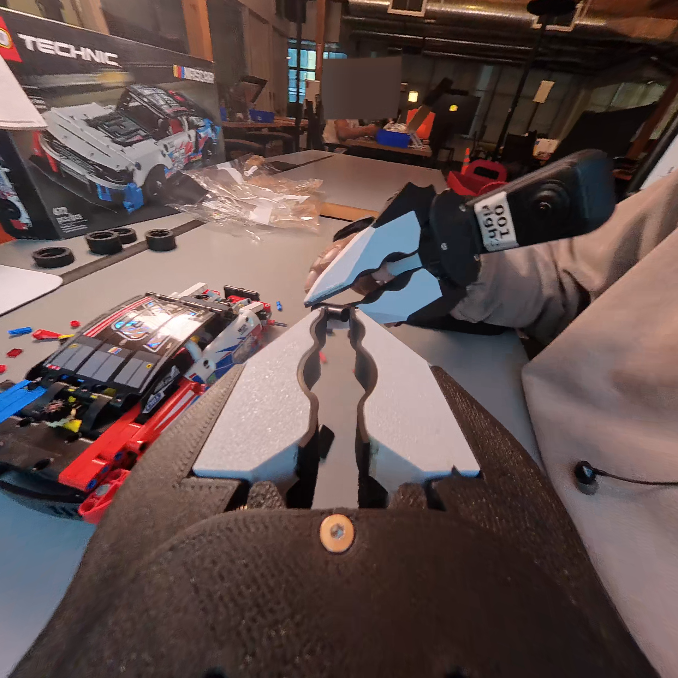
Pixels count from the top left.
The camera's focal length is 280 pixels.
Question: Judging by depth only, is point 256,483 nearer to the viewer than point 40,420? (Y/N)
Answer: Y

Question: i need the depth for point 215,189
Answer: 569 millimeters

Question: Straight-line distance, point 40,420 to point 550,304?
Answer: 488 millimeters

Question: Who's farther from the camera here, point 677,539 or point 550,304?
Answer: point 550,304

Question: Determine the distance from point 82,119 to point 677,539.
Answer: 766 millimeters

